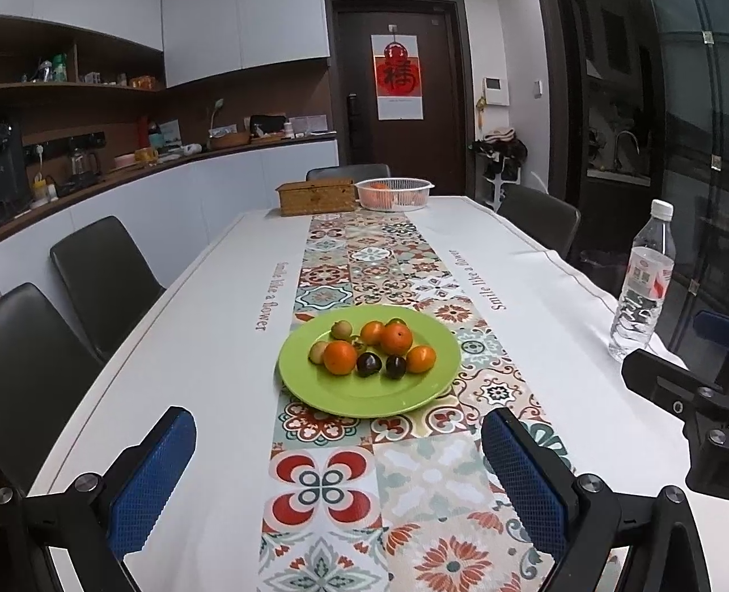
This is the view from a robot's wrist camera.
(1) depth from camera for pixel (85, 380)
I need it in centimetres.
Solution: Around 63.1 cm.
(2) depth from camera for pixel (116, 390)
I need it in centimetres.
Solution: Around 38.2 cm.
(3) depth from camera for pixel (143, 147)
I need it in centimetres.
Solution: Around 185.8 cm.
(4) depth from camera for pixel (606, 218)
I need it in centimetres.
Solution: Around 190.6 cm.
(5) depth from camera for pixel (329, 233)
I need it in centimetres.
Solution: Around 92.0 cm.
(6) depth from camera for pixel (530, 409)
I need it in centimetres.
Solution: Around 33.7 cm.
